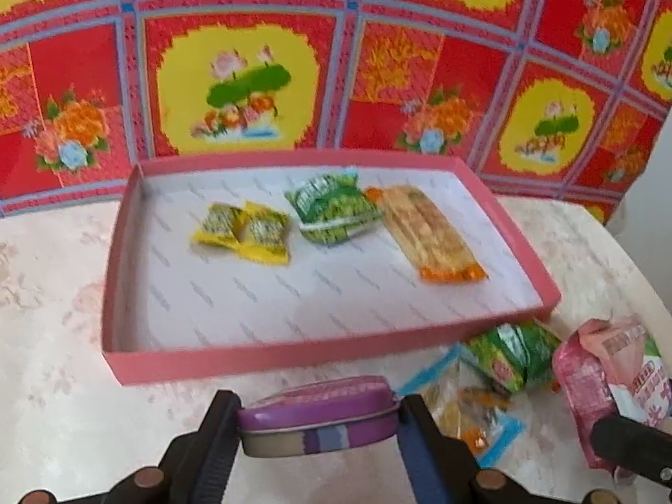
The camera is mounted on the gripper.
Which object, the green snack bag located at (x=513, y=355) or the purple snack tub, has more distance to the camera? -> The green snack bag
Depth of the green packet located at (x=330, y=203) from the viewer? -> About 264 mm
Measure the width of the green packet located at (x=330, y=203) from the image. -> About 48 mm
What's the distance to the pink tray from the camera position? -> About 225 mm
